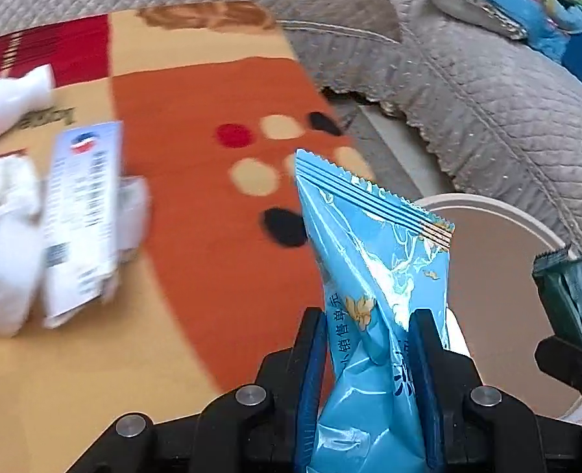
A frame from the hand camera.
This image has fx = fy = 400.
Relative to the camera, the surface at 170,74 sits at a depth of 34.8 cm.
Comparing the surface at 95,217 and the surface at 458,430, the smaller distance from the camera belongs to the surface at 458,430.
Along the camera's viewing axis, the surface at 244,470 is 6.5 cm out.
From where the picture was taken, the surface at 303,37 is about 99.6 cm away.
Of the surface at 548,0 and the surface at 265,125, the camera is farther from the surface at 548,0.
